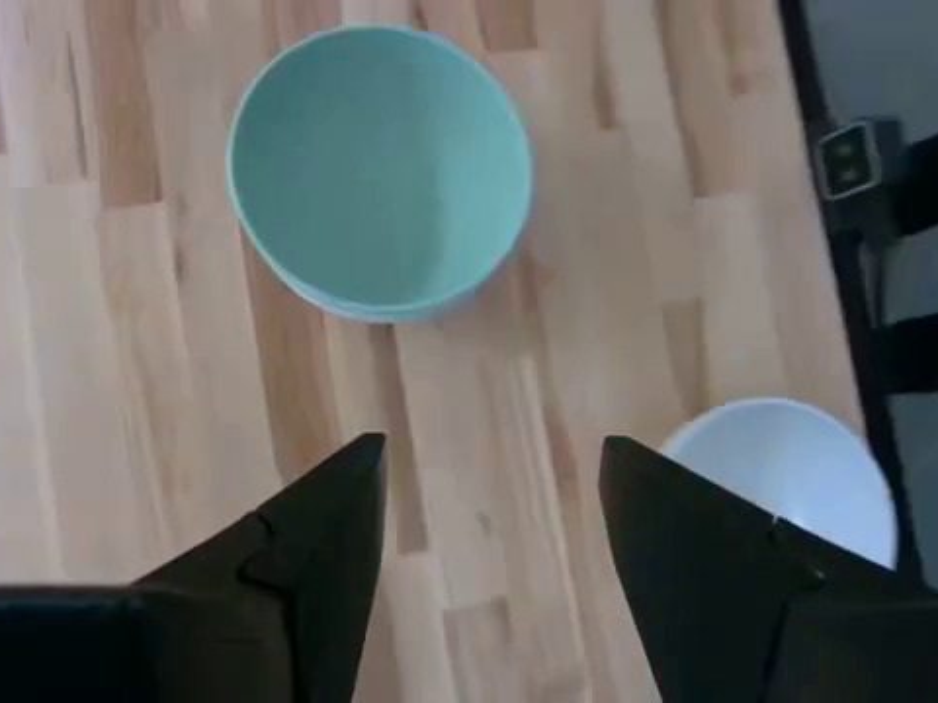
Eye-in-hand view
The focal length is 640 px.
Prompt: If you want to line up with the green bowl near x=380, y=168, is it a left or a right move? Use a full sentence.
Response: To line up with the green bowl near x=380, y=168, the gripper must shift left.

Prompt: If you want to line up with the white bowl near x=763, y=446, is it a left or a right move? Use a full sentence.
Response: To line up with the white bowl near x=763, y=446, the gripper must shift right.

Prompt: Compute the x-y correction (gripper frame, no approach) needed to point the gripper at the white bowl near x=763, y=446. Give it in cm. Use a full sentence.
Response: To line the gripper up with the white bowl near x=763, y=446 in its own frame, it should move 18.1 cm right and 12.7 cm down.

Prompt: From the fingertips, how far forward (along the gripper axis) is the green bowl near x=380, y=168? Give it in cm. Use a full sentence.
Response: For the fingertips to be even with the green bowl near x=380, y=168, the arm must advance 26.1 cm.

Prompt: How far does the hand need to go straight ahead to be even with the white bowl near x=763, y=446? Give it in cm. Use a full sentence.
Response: Depth-wise, along the approach, the white bowl near x=763, y=446 lies in front of the fingers by 24.7 cm.

